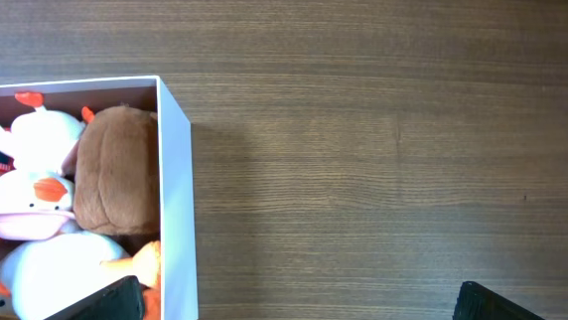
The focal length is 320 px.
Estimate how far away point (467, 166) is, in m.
0.342
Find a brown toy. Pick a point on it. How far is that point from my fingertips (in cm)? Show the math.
Where the fingertips would meet: pixel (304, 293), depth ≈ 9.5 cm
Brown toy: pixel (116, 196), depth ≈ 23.2 cm
Forward = object depth - fingertip depth = 23.2 - 9.5 = 13.7 cm
Right of the fingertips ≈ -13.6 cm
Down from the fingertips ≈ -1.9 cm
Total distance = √(forward² + right² + down²) = √(13.7² + (-13.6)² + (-1.9)²) = 19.4 cm
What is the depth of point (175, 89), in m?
0.339
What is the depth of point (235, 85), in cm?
34.5
